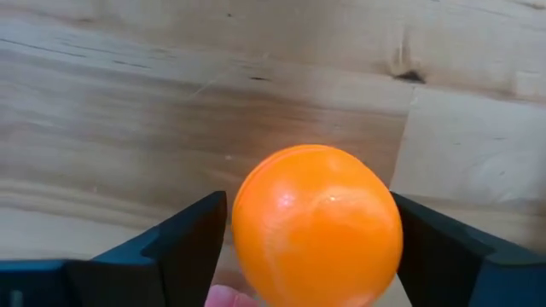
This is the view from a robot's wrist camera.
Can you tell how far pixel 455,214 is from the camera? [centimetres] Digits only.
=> 12.0
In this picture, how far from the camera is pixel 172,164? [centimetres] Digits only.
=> 10.9
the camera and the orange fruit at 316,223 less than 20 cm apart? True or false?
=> True.
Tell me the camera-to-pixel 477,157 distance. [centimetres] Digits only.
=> 11.5
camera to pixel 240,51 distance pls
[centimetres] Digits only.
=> 10.2
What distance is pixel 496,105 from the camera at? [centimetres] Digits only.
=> 11.1
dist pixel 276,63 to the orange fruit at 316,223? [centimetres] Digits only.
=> 6.2
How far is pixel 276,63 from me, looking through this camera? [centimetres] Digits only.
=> 10.4
